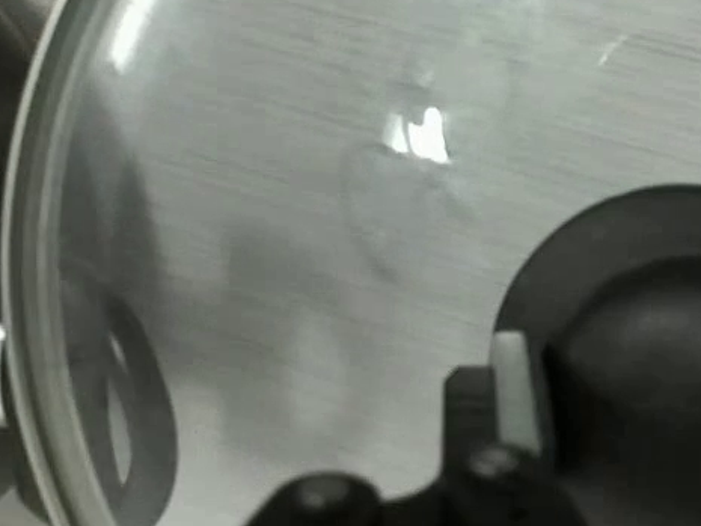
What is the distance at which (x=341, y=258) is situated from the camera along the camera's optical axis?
35.8 cm

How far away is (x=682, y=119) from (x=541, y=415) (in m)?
0.195

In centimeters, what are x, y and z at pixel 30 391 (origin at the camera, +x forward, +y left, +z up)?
(23.3, 6.4, -2.6)

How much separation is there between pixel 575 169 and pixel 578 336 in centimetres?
17.7

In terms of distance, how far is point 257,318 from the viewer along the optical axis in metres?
0.375

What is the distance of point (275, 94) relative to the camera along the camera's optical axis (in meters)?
0.349

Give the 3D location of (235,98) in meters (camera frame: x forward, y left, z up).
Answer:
(0.353, 0.035, 0.051)

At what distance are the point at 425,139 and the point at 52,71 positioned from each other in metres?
0.141

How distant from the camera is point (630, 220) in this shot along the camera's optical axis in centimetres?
16.5

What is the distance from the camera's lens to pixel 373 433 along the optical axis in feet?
1.224

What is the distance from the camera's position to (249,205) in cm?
36.4

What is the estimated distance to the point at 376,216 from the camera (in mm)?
350

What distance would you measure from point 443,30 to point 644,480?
0.659ft

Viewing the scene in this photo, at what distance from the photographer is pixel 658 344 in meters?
0.150

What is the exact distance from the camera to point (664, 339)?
0.492ft

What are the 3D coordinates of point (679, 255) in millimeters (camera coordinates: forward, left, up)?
(154, -47, 1)

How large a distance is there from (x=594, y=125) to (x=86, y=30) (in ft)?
0.507
